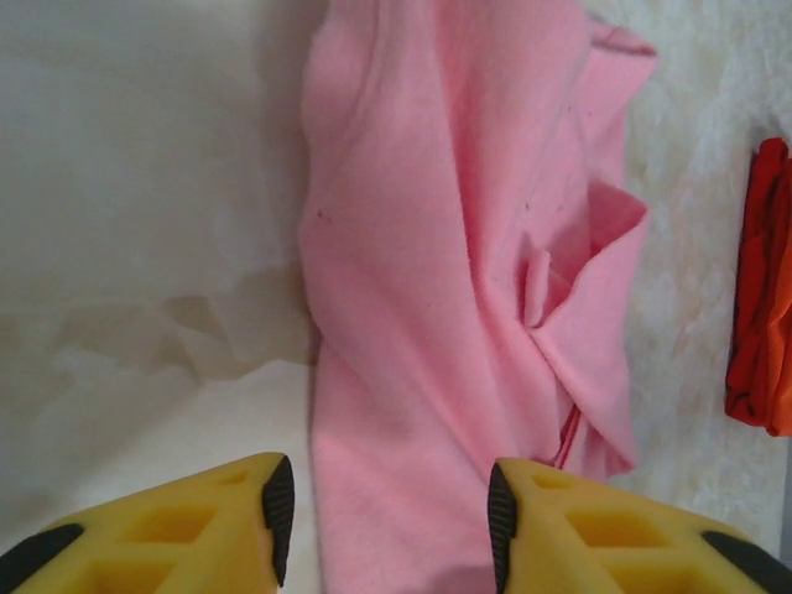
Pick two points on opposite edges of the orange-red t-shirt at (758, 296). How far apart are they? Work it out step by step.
Actual size ≈ 20.3 cm
Endpoints: (758, 150), (758, 426)
Apparent size = 426 - 150 = 276 px
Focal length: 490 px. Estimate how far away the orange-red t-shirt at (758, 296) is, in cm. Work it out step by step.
Distance = focal length × actual size / apparent size = 490 × 20.3 / 276 = 36.0 cm
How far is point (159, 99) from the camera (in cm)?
10.3
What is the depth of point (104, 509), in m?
0.07
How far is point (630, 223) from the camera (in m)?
0.17
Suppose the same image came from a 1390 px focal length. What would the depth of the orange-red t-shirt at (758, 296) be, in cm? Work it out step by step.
Distance = focal length × actual size / apparent size = 1390 × 20.3 / 276 = 102.2 cm
